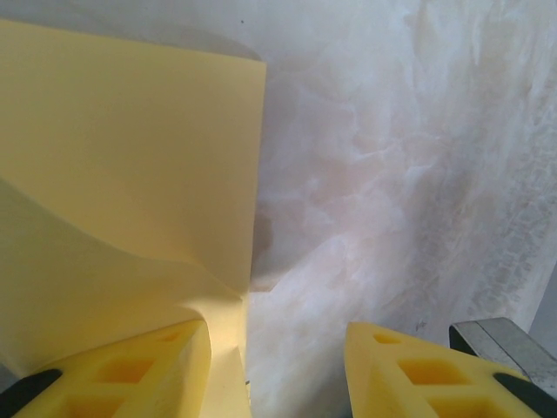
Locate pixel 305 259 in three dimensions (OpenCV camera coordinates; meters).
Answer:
(0.011, 0.015, 0.113)

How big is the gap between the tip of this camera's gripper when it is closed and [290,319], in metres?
0.024

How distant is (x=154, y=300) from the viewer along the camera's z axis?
0.077 metres

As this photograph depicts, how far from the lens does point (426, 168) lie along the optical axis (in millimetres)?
149

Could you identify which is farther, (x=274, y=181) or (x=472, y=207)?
(x=472, y=207)

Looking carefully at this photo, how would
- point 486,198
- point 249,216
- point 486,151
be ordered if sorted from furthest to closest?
point 486,198
point 486,151
point 249,216

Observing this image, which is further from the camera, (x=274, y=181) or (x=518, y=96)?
(x=518, y=96)

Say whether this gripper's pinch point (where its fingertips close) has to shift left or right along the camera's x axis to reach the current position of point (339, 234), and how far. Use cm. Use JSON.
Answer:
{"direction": "right", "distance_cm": 2.3}

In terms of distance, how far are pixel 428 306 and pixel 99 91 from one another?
204 millimetres

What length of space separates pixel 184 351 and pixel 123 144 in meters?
0.045

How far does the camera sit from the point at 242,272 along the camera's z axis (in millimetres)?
93

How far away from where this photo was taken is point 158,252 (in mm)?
74

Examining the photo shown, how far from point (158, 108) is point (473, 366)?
79mm

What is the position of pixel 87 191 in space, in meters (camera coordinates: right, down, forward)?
(-0.034, -0.004, 0.062)

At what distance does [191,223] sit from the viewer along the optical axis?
0.077 metres

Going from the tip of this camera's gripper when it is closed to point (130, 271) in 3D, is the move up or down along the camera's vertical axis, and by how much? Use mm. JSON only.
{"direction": "up", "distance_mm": 22}

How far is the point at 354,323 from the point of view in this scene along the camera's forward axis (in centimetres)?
8.9

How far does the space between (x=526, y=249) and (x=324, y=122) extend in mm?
333

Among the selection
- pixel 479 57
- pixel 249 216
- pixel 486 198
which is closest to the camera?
pixel 249 216

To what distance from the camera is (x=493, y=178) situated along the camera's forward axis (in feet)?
0.685

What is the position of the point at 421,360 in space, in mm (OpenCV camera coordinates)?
(31, 31, 71)

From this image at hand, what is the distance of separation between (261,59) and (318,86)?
0.021 metres

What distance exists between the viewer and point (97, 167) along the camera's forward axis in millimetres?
61

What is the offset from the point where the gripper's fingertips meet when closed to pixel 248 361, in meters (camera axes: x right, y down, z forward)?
(-0.009, 0.014, 0.016)

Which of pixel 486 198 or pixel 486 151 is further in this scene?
pixel 486 198

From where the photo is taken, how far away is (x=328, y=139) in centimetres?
10.3
